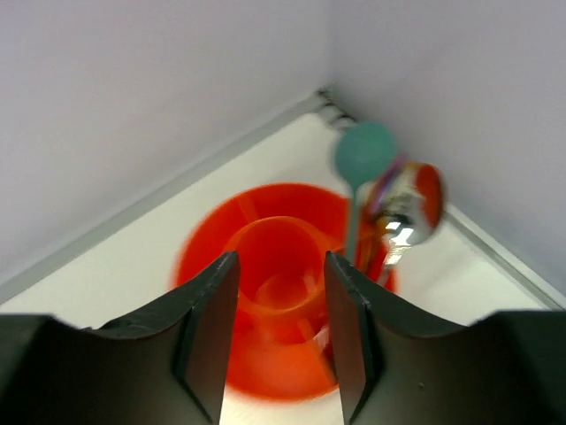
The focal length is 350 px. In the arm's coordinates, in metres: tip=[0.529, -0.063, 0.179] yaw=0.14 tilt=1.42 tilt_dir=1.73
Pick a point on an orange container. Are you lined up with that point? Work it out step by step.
Orange container: pixel (284, 195)
Spot straight below the gripper: (293, 302)
Offset right in the image: about -0.008 m
Offset up in the image: about 0.090 m
Image right, in the arm's axes = (cos(yaw), sin(yaw)) = (cos(0.14), sin(0.14)) = (0.990, 0.140)
Image up, in the arm's axes = (-sin(yaw), cos(yaw)) = (-0.140, 0.990)
Move = offset right * image right + offset up * image up = -0.008 * (0.990, 0.140) + 0.090 * (-0.140, 0.990) = (-0.021, 0.088) m
Goal = tip + move = (0.529, -0.063) + (-0.021, 0.088) = (0.508, 0.025) m
Distance to move = sqrt((-0.021)^2 + 0.088^2) = 0.090 m
Lined up (within 0.02 m)? 0.090 >= 0.02, so no
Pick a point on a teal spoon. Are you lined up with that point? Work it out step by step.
Teal spoon: pixel (365, 150)
Spot straight below the gripper: (293, 302)
Offset right in the image: about 0.050 m
Offset up in the image: about 0.089 m
Image right, in the arm's axes = (cos(yaw), sin(yaw)) = (cos(0.14), sin(0.14)) = (0.990, 0.140)
Image up, in the arm's axes = (-sin(yaw), cos(yaw)) = (-0.140, 0.990)
Move = offset right * image right + offset up * image up = 0.050 * (0.990, 0.140) + 0.089 * (-0.140, 0.990) = (0.037, 0.095) m
Goal = tip + move = (0.529, -0.063) + (0.037, 0.095) = (0.566, 0.032) m
Distance to move = sqrt(0.037^2 + 0.095^2) = 0.102 m
Lined up (within 0.02 m)? 0.102 >= 0.02, so no
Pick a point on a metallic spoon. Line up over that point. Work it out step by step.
Metallic spoon: pixel (407, 209)
Spot straight below the gripper: (293, 302)
Offset right in the image: about 0.069 m
Offset up in the image: about 0.048 m
Image right, in the arm's axes = (cos(yaw), sin(yaw)) = (cos(0.14), sin(0.14)) = (0.990, 0.140)
Image up, in the arm's axes = (-sin(yaw), cos(yaw)) = (-0.140, 0.990)
Move = offset right * image right + offset up * image up = 0.069 * (0.990, 0.140) + 0.048 * (-0.140, 0.990) = (0.062, 0.057) m
Goal = tip + move = (0.529, -0.063) + (0.062, 0.057) = (0.591, -0.006) m
Distance to move = sqrt(0.062^2 + 0.057^2) = 0.084 m
Lined up before moving (within 0.02 m)? 0.084 >= 0.02, so no
